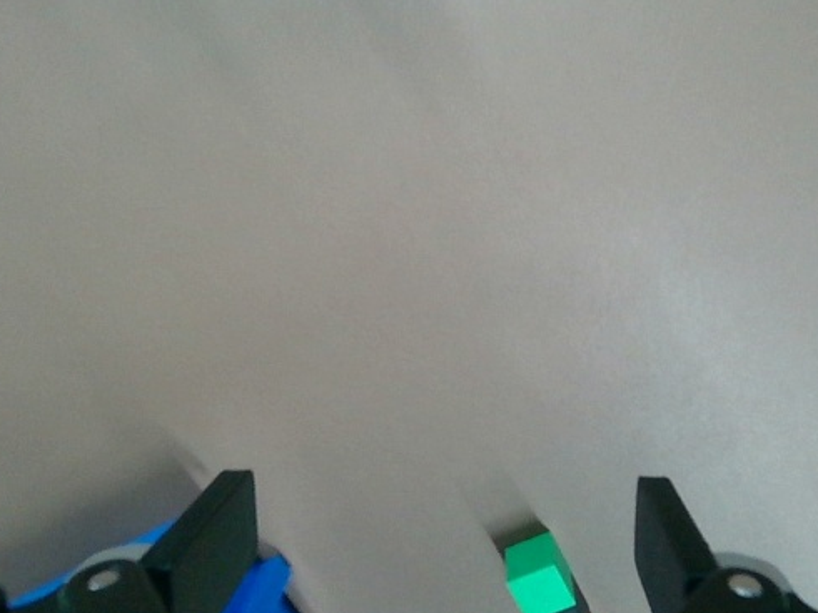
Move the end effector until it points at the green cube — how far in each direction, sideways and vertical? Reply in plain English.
1.7 inches to the right and 6.2 inches down in the gripper's frame.
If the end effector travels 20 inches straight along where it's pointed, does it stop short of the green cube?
no
